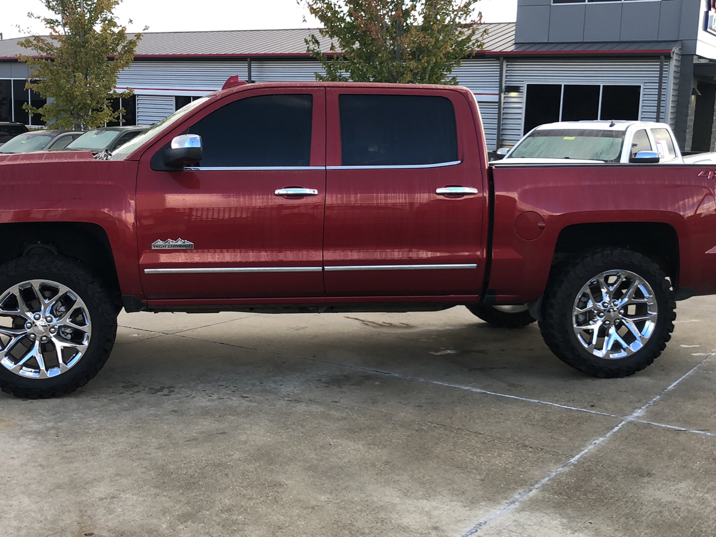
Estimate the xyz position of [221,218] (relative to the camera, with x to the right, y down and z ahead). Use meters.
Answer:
(-0.86, -0.32, 5.27)

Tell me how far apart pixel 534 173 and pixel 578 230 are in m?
0.60

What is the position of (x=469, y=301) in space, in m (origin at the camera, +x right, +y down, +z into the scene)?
(0.75, 0.22, 5.73)

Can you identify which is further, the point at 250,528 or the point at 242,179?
the point at 242,179

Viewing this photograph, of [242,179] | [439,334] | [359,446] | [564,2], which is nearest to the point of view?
[359,446]

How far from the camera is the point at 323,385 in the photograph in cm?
563

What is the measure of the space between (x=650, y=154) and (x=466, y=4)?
840 centimetres

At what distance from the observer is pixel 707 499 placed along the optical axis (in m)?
3.92

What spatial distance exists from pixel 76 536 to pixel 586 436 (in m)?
2.76

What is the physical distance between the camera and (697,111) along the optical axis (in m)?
29.8

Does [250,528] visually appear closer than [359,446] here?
Yes

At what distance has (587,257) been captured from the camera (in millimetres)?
5805

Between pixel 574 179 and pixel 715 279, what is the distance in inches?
50.8

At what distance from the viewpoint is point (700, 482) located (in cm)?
412

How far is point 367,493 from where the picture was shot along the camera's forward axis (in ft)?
12.8

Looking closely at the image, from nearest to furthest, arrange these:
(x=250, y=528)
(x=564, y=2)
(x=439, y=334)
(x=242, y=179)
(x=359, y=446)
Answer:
(x=250, y=528) < (x=359, y=446) < (x=242, y=179) < (x=439, y=334) < (x=564, y=2)

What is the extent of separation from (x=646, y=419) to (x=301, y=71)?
24.3m

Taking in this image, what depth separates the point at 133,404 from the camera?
5134 millimetres

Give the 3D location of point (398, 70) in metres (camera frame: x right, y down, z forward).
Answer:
(0.83, -4.03, 17.17)

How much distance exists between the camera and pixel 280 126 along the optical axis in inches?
216

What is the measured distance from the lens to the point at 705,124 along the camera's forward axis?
29.8 meters

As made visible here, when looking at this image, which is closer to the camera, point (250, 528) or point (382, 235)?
point (250, 528)

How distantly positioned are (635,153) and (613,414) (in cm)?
783
